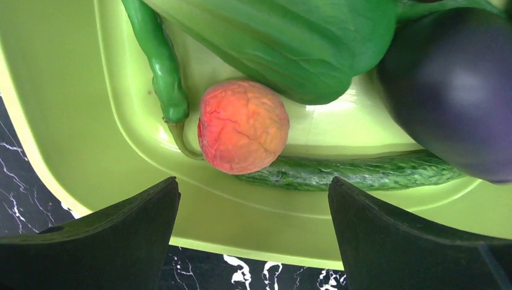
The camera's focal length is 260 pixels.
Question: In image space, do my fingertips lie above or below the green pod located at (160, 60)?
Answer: Below

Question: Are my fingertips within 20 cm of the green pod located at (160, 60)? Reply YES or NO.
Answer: YES

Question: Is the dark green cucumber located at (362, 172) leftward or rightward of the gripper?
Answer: Right

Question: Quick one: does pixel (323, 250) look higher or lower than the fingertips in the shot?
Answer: Lower

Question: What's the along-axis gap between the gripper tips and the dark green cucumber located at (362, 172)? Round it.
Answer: About 0.04 m

